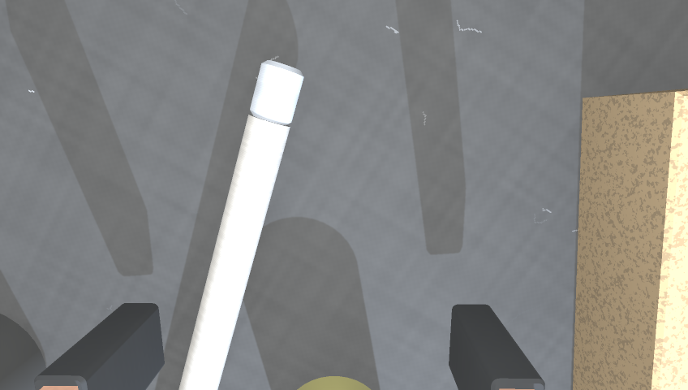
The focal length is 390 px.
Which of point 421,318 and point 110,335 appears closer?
point 110,335

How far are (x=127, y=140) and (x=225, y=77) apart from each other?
0.088ft

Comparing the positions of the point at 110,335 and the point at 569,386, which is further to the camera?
the point at 569,386

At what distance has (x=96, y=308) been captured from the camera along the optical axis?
97 mm

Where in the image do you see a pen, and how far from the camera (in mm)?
[242, 223], 84 mm

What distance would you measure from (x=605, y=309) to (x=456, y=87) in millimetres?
59

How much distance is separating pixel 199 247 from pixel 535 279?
83 millimetres

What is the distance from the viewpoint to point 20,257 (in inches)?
3.71

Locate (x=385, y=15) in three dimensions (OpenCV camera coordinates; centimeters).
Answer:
(0.9, -3.9, 8.5)

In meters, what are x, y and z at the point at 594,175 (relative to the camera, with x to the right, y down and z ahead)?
(0.055, -0.004, 0.086)

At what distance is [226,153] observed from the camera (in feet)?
0.295

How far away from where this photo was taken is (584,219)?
0.300 feet

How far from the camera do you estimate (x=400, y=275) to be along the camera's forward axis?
0.318ft

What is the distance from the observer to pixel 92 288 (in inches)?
3.78

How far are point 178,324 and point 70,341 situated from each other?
0.028 metres

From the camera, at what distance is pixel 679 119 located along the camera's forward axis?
64mm

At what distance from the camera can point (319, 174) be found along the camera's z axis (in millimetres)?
91
